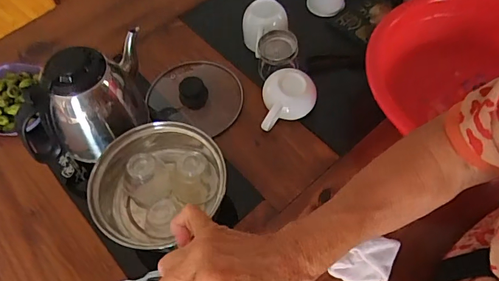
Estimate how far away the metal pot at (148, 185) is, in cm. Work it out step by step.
Edges: (86, 187), (226, 187)
Physical size ≈ 18.0 cm
Apparent size = 226 - 86 = 140 px
Focal length ≈ 410 px
Distance from the camera = focal length * physical size / apparent size = 410 * 18.0 / 140 = 52.7 cm
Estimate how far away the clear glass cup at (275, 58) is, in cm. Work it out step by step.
Edges: (265, 33), (265, 80)
Physical size ≈ 7.4 cm
Apparent size = 80 - 33 = 47 px
Distance from the camera = focal length * physical size / apparent size = 410 * 7.4 / 47 = 64.6 cm
